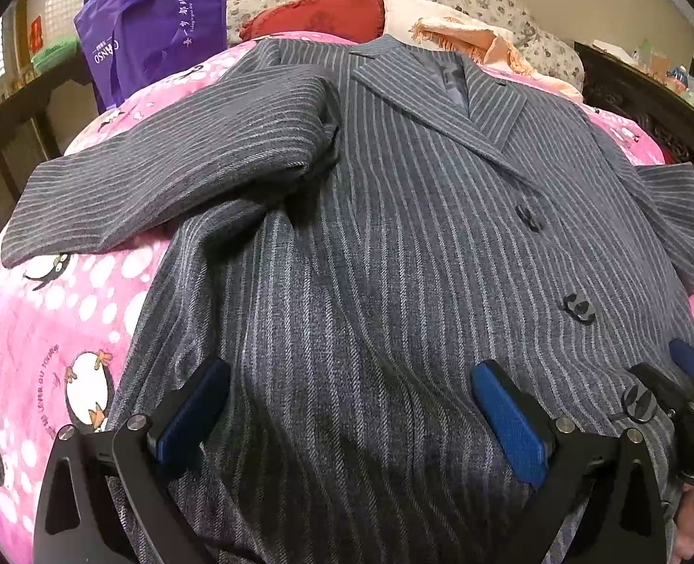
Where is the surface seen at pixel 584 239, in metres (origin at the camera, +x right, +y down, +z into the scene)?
(0.159, -0.029, 0.146)

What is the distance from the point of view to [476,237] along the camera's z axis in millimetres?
136

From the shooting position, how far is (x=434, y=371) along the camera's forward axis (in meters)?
0.10

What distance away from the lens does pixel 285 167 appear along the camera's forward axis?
0.11 metres

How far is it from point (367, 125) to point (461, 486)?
0.23 m

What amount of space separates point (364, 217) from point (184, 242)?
0.09 meters

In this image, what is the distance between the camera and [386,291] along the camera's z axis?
11.7 cm

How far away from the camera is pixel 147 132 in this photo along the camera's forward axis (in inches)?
6.80

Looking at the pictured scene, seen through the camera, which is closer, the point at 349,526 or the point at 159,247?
the point at 349,526

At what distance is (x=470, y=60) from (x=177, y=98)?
1.116 ft

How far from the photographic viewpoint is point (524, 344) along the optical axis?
10.4 centimetres

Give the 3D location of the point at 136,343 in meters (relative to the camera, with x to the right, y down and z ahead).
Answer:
(-0.085, 0.025, 0.094)

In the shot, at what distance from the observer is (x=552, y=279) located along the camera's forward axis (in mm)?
123

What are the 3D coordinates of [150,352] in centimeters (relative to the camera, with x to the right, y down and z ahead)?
(-7.8, 2.8, 9.5)

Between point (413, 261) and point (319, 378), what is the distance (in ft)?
0.22

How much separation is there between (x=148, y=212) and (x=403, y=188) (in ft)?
0.46

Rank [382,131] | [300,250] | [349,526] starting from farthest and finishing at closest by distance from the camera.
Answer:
[382,131], [300,250], [349,526]

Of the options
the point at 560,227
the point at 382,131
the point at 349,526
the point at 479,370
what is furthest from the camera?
the point at 382,131

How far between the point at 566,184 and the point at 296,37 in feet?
1.11

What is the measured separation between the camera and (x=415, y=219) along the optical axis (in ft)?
0.48

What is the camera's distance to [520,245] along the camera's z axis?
0.440 ft

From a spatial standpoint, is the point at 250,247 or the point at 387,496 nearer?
the point at 387,496

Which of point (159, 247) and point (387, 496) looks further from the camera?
point (159, 247)
